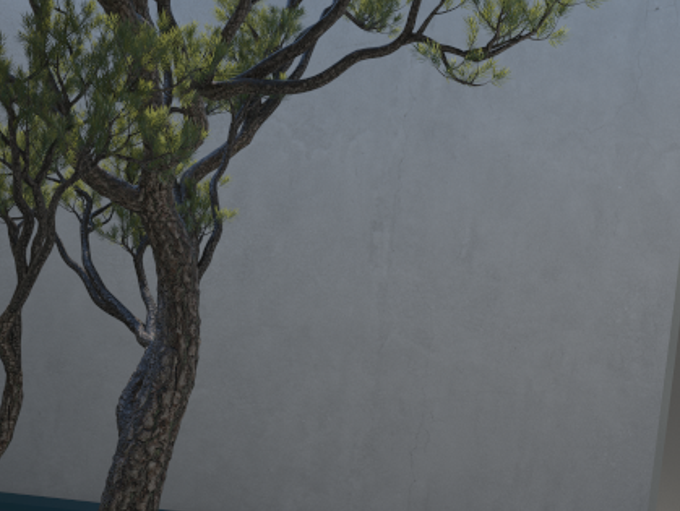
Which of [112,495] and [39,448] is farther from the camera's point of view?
[39,448]

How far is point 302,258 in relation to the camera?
6.92 m

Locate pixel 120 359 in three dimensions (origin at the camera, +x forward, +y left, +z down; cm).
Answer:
(686, 105, 50)

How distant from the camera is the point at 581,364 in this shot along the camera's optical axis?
697cm

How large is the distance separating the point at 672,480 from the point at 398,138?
5951mm

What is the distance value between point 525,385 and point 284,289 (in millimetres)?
1255

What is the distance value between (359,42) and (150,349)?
3.17m

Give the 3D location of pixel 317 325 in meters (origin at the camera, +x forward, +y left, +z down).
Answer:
(6.91, 0.11, 0.34)

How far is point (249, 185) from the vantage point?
22.7 feet

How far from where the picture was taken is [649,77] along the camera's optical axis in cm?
703

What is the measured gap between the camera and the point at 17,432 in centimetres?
683

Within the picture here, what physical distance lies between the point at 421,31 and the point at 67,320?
4085mm

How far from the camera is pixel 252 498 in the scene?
6875mm

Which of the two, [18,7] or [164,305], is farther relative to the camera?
[18,7]

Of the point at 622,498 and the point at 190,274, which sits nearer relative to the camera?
the point at 190,274

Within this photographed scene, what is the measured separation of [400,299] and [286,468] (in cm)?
98

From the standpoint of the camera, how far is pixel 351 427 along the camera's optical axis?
691cm

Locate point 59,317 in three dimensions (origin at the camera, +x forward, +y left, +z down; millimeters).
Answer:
(6851, 1344, 296)

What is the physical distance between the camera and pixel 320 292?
6.92 m

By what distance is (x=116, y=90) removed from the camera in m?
3.17

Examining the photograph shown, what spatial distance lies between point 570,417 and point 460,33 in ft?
6.33
